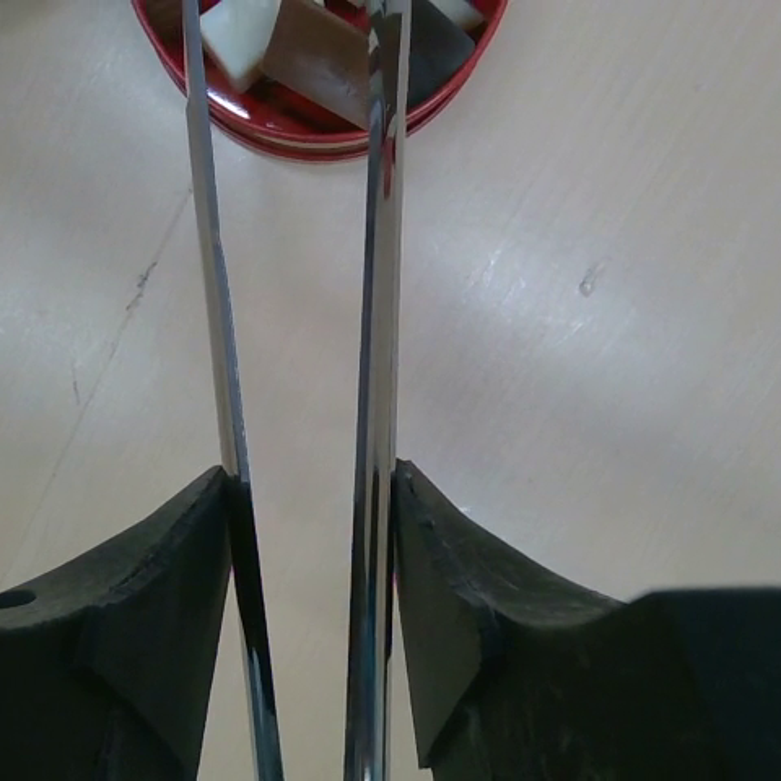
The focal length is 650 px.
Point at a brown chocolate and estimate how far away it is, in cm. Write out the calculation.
Pixel: (316, 56)
Edges: (273, 29), (367, 81)
Size in pixels = √((367 − 273)² + (81 − 29)²) = 107 px
Actual size ≈ 2.8 cm
Distance = focal length × actual size / size in pixels = 650 × 2.8 / 107 = 17.0 cm
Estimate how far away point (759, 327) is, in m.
0.235
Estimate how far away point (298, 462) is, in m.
0.244
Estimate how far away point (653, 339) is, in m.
0.235
